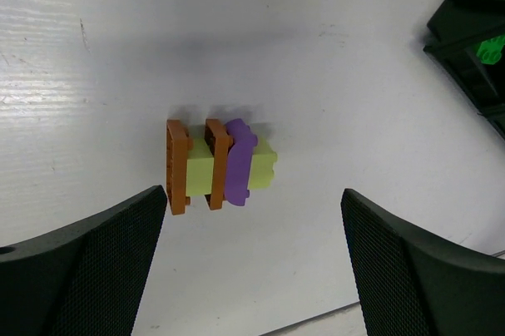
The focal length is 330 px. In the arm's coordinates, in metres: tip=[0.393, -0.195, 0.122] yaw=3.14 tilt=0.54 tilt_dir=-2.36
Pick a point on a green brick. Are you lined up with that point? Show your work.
Green brick: pixel (492, 46)
Going straight down, the gripper lands at: (198, 107)
Offset right in the picture ≈ 0.271 m
Offset up in the picture ≈ 0.029 m
Picture right, in the arm's axes = (cos(yaw), sin(yaw)) = (cos(3.14), sin(3.14)) = (-1.000, 0.002)
Picture up, in the arm's axes = (-sin(yaw), cos(yaw)) = (-0.002, -1.000)
Move = offset right × picture right + offset up × picture up = 0.271 × (-1.000, 0.002) + 0.029 × (-0.002, -1.000) = (-0.271, -0.028) m
Target = tip + move = (0.393, -0.195) + (-0.271, -0.028) = (0.122, -0.223) m
Length of the move = √((-0.271)² + (-0.028)²) = 0.272 m
Lined up (within 0.02 m)? 0.272 ≥ 0.02, so no
